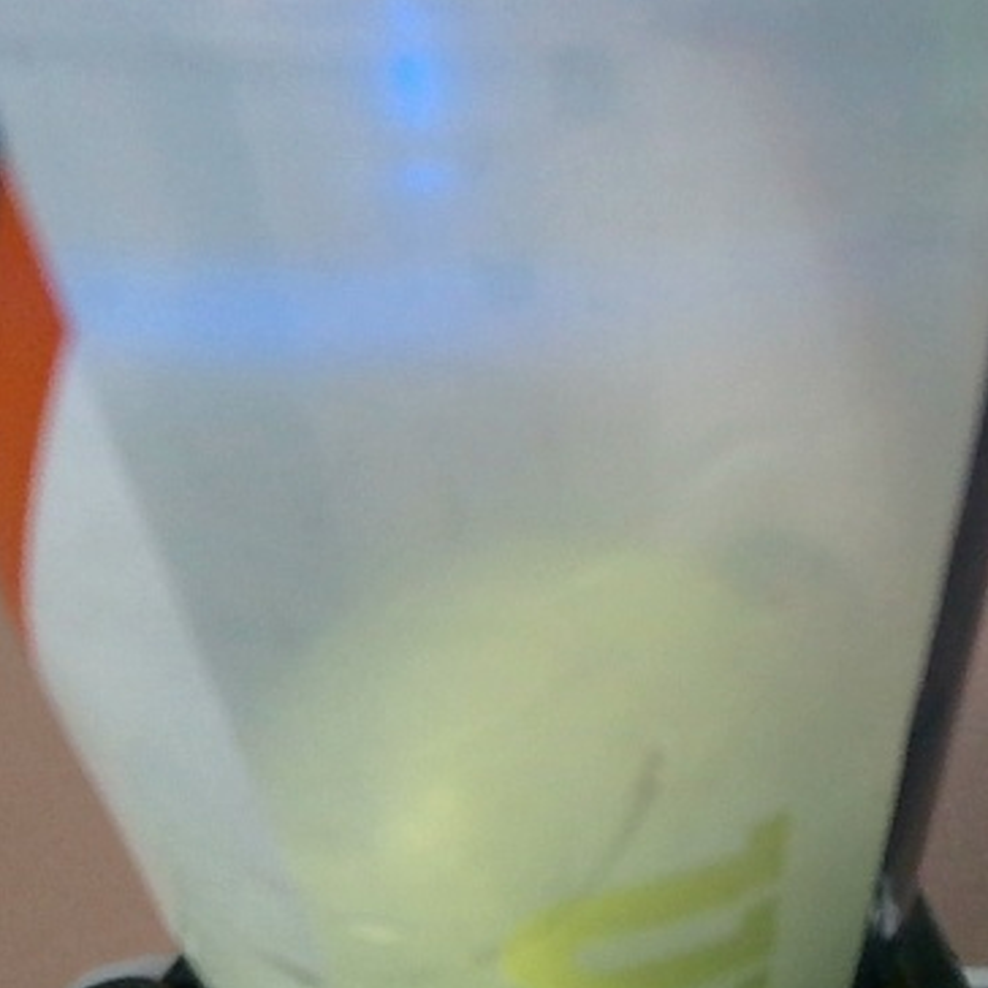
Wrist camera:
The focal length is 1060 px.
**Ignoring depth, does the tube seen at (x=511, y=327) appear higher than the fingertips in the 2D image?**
yes

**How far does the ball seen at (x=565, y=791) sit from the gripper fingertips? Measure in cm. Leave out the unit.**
10.3

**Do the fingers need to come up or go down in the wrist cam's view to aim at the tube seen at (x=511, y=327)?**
up

